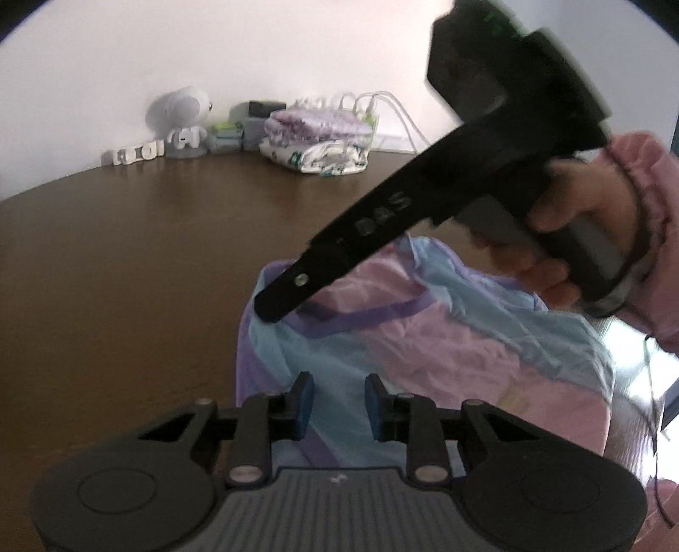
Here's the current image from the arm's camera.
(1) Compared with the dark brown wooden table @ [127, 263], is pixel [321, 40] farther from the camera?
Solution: Yep
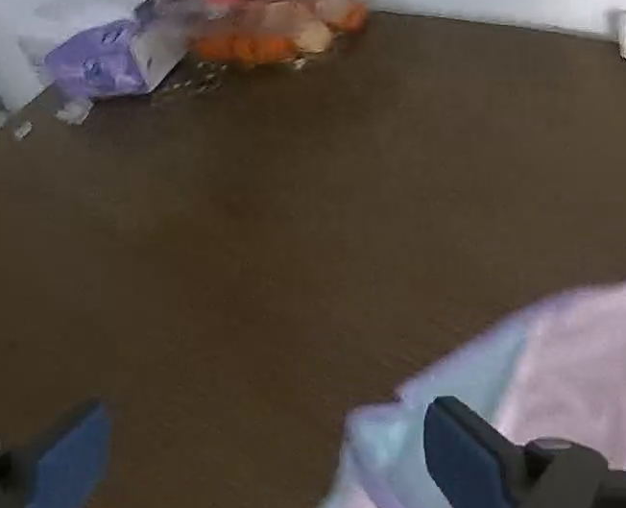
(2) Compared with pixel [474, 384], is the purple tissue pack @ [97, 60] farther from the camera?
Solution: Yep
